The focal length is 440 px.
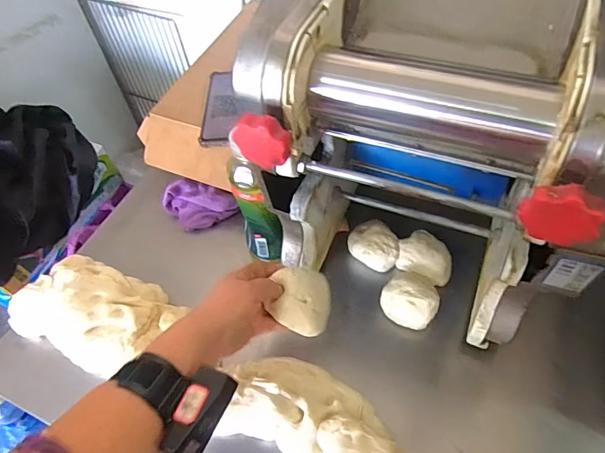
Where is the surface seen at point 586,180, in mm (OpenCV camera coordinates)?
(177, -29, 275)

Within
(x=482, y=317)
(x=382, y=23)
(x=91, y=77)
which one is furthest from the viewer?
(x=91, y=77)

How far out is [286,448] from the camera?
1.520 feet

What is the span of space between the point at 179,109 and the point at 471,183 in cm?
46.7

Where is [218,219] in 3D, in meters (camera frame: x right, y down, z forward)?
(-0.129, -0.011, 0.678)

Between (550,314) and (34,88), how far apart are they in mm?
1203

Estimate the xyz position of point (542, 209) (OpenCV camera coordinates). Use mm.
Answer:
(145, -10, 267)

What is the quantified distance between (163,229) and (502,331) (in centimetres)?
51.0

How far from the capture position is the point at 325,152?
493mm

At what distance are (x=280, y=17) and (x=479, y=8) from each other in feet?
0.591

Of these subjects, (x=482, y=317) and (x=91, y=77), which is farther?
(x=91, y=77)

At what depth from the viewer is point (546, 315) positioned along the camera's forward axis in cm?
56.1

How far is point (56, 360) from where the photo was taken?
2.033 ft

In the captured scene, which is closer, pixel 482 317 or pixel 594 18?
pixel 594 18

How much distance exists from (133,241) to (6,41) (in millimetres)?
672

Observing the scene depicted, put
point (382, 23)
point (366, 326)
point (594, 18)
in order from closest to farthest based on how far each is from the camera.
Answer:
point (594, 18) < point (382, 23) < point (366, 326)

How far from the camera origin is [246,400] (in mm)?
472

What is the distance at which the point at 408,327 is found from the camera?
0.546 meters

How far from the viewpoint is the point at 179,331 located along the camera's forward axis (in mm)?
395

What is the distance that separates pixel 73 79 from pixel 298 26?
108.0cm

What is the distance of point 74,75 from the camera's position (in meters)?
1.184

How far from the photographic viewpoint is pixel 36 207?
846 mm

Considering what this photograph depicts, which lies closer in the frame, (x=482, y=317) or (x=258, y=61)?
(x=258, y=61)
